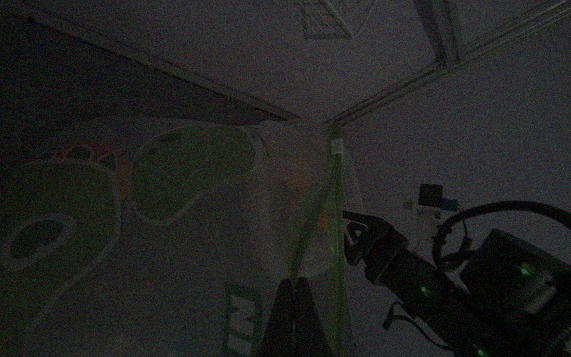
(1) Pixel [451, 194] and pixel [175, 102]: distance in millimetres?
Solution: 643 mm
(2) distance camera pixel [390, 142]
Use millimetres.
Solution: 594 mm
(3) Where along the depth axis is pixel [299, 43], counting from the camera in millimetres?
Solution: 399 mm
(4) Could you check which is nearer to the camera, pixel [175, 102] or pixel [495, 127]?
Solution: pixel [175, 102]
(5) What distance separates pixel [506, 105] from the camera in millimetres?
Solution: 434 mm
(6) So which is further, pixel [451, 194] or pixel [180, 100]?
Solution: pixel [451, 194]
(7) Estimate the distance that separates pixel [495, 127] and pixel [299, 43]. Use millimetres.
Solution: 464 mm
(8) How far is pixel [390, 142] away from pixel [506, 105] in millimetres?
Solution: 240 mm
